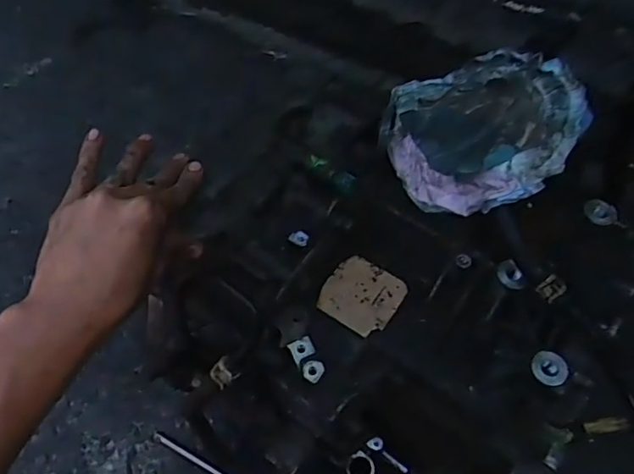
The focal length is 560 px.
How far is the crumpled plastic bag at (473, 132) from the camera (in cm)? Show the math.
Edge pixels: (392, 166), (586, 93)
Physical size ≈ 17.5 cm
Apparent size = sqrt((586 - 392)^2 + (166 - 93)^2) = 207 px
Distance = focal length * physical size / apparent size = 560 * 17.5 / 207 = 47.3 cm
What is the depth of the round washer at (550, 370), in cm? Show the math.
Edge pixels: (531, 369), (568, 369)
Physical size ≈ 3.0 cm
Apparent size = 568 - 531 = 37 px
Distance = focal length * physical size / apparent size = 560 * 3.0 / 37 = 45.4 cm
